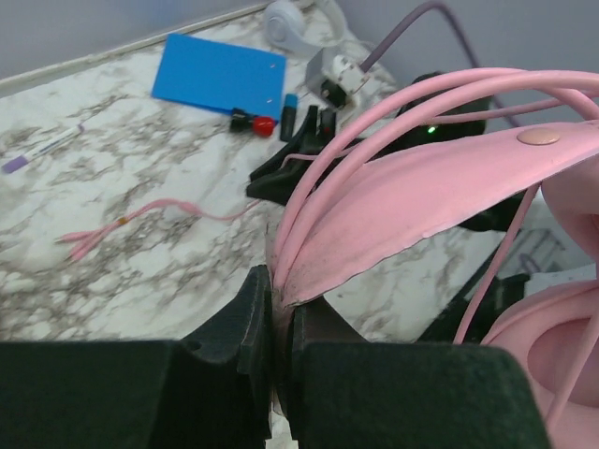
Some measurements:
Would the point at column 124, row 295 be farther from the viewpoint than the point at column 239, row 159?
A. No
B. Yes
Answer:
A
How distant is the point at column 291, row 307 from the point at column 459, row 230?
A. 70.5 cm
B. 606.4 cm
C. 296.0 cm
D. 144.5 cm
Answer:
A
How far away from the viewer does the point at column 281, row 295 sit?
A. 10.7 cm
B. 5.1 cm
Answer:
A
How far does the point at column 28, row 36 lie from the point of view of this shot?
A. 54.3 cm
B. 100.3 cm
Answer:
A
What's the length of the vector from the point at column 234, row 195 to the point at column 28, row 36?
A. 74.5 cm
B. 144.8 cm
C. 38.3 cm
Answer:
C
Need to know if the point at column 234, row 195 is further from the camera than the point at column 459, row 230.
A. Yes
B. No
Answer:
B
how far apart the point at column 281, row 295 and the point at column 239, row 159
A. 56.2 cm
B. 29.2 cm
C. 108.3 cm
Answer:
A
Let me know the depth of the point at column 291, row 307.
A. 16.0 cm
B. 6.3 cm
C. 25.5 cm
D. 10.0 cm
Answer:
D
